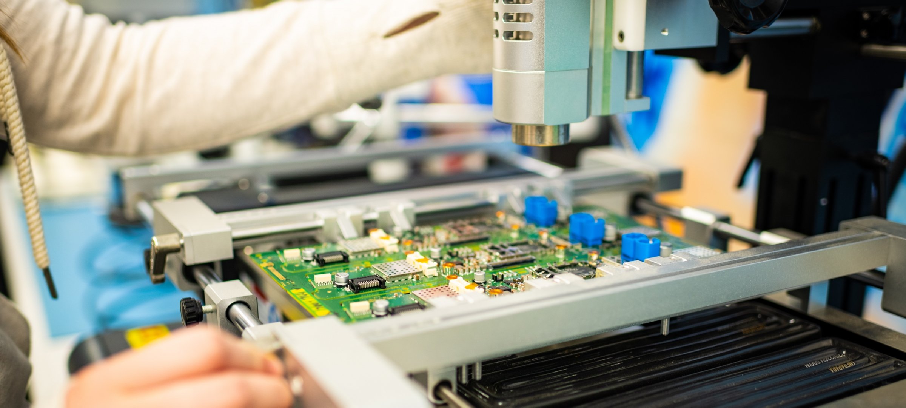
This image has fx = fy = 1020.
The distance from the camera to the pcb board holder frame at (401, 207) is 0.656 meters.
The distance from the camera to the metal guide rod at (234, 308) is 0.530 meters.
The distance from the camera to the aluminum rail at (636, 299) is 0.482 meters.
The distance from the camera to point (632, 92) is 0.572 meters.
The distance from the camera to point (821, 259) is 0.528 meters.
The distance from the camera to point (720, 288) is 0.502 meters.
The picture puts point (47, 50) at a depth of 0.632 meters.
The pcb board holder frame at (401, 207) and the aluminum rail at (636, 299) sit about 0.216 meters from each other.
